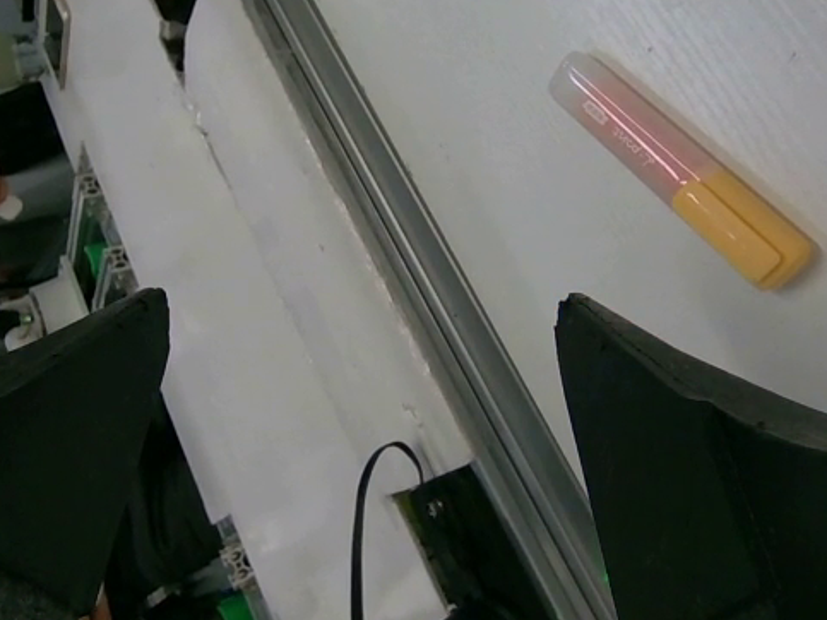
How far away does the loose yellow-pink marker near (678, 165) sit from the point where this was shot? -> 24.5 cm
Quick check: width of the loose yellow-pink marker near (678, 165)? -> 2.4 cm
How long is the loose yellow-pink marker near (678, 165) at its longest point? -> 11.9 cm
